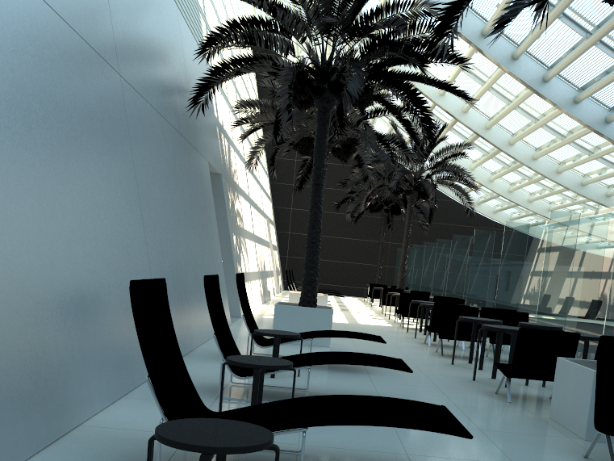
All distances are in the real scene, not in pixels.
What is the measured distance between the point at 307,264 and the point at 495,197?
880 inches

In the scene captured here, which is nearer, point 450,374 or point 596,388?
point 596,388

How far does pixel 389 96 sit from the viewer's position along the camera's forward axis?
19386mm

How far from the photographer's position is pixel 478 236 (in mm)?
17527

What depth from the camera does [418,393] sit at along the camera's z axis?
788 centimetres

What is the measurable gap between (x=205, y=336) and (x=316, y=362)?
188 inches

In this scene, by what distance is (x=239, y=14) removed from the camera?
30980mm

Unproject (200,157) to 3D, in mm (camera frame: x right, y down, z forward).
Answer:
(-1958, -1299, 13508)

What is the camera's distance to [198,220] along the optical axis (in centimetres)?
1210

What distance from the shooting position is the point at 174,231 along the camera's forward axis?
9.92 metres

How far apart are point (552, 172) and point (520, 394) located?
1742 cm

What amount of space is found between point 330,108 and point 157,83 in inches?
130

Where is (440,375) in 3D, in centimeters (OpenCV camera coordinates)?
(185, 200, 954)

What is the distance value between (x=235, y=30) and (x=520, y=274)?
7.33 m

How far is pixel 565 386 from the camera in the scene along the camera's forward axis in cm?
675

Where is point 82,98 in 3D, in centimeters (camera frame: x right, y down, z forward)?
(-200, -115, 666)

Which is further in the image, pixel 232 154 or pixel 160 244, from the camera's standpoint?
pixel 232 154

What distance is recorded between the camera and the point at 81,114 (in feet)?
21.5

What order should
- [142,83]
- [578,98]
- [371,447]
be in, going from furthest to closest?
[578,98], [142,83], [371,447]

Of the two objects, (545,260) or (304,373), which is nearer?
(304,373)

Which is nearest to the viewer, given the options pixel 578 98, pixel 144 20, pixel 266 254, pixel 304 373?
pixel 304 373

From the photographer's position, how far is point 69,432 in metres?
4.88

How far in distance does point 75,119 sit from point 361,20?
283 inches
